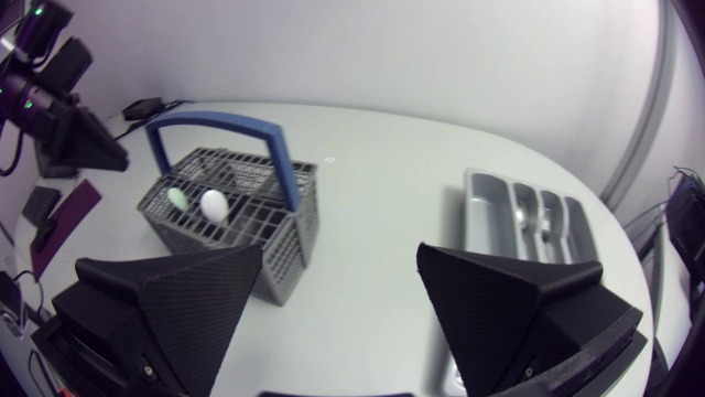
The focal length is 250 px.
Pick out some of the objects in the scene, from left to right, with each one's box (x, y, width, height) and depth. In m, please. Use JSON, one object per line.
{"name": "gray dishwasher cutlery basket", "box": [138, 111, 180, 194], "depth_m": 0.259}
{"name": "gray cutlery tray", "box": [442, 169, 156, 228], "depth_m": 0.349}
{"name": "metal spoon", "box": [516, 200, 13, 32], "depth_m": 0.368}

